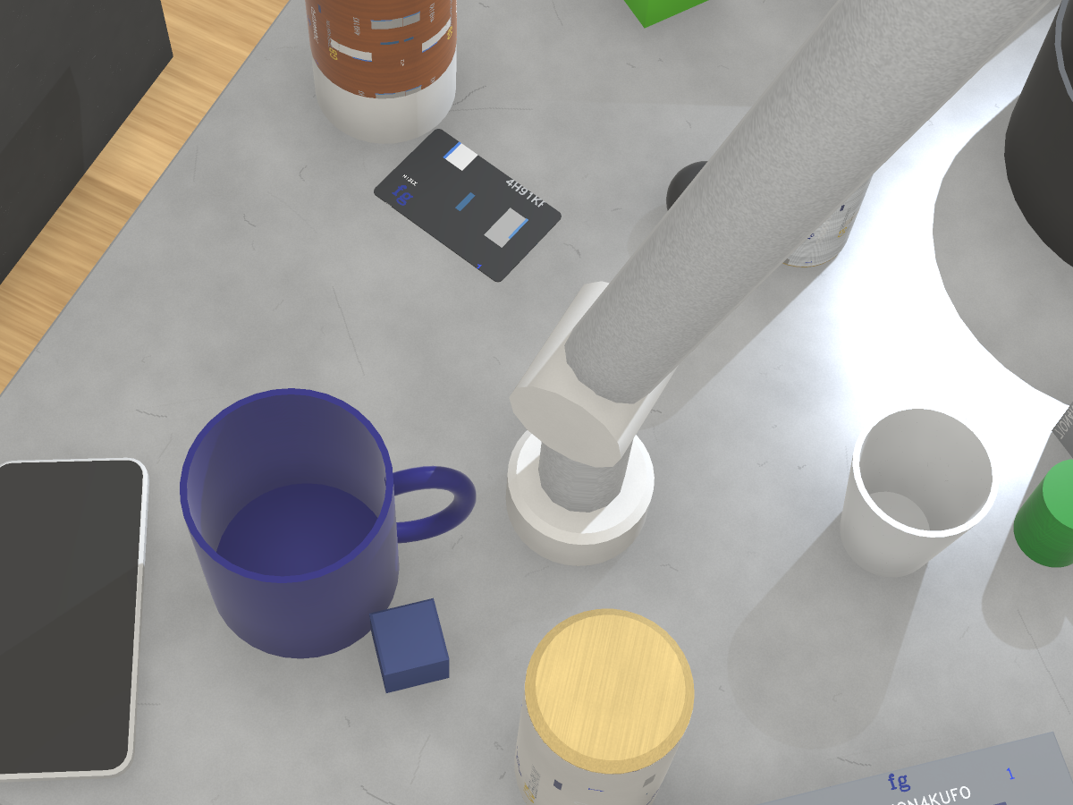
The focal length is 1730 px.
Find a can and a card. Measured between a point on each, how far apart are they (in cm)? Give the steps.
Can: at (602, 711), depth ≈ 66.4 cm
Card: at (468, 205), depth ≈ 90.5 cm
Gap in the image plane ≈ 23.0 cm
Depth gap = 90.5 - 66.4 = 24.1 cm
Straight-line distance = √(gap in the image plane² + depth gap²) = √(23.0² + 24.1²) = 33.3 cm
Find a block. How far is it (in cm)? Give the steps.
Location: (409, 645)
Opposite edges: (400, 605), (419, 685)
Size in the image = √((419 - 400)² + (685 - 605)²) = 82 px
Physical size ≈ 3.7 cm
Depth = focal length · physical size / size in the image = 1730 · 3.7 / 82 = 78.1 cm
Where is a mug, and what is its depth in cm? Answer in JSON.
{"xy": [303, 517], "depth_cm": 82.0}
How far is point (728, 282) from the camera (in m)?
0.570
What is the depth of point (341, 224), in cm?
89.7
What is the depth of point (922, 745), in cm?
78.9
